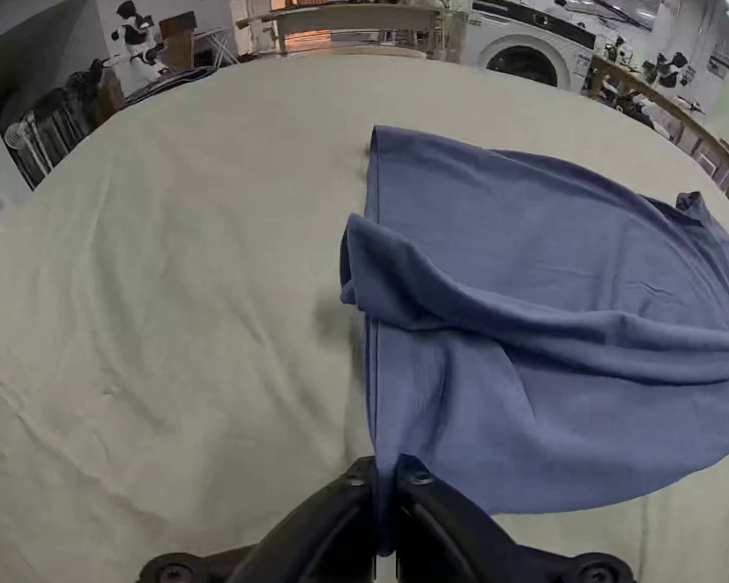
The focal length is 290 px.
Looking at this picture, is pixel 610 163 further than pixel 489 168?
Yes

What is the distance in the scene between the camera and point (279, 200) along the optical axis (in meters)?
0.220

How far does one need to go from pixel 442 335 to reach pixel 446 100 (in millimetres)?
393

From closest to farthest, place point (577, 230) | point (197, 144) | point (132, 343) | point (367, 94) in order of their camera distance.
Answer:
point (132, 343) < point (577, 230) < point (197, 144) < point (367, 94)

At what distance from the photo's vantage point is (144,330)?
162mm

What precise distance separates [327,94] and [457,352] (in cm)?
41.8

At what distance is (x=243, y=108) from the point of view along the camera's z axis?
36.1 centimetres

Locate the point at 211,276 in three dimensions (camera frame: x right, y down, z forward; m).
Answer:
(-0.104, -0.013, 0.182)

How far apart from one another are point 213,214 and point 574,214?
31.4 centimetres

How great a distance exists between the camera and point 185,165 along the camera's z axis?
266 mm

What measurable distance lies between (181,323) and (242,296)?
0.153ft

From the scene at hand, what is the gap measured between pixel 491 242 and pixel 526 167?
106mm

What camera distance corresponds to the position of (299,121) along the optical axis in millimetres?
314

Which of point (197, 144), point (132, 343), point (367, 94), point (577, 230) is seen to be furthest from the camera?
point (367, 94)

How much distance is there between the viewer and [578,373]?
0.166 metres

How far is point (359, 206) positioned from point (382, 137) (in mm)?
76

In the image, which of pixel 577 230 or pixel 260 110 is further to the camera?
pixel 260 110

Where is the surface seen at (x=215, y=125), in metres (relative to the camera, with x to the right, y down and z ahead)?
(-0.202, -0.231, 0.327)

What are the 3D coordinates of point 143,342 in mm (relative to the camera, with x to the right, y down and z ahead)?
(-149, 29, 158)

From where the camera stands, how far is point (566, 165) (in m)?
0.240

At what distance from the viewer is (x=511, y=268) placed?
0.639 feet

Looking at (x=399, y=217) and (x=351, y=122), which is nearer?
(x=399, y=217)

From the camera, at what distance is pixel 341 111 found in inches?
13.02
